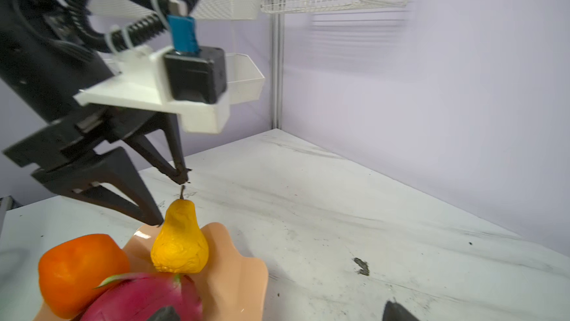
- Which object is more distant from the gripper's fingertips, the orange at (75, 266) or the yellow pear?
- The orange.
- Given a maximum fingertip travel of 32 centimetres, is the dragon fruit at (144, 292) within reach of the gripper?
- Yes.
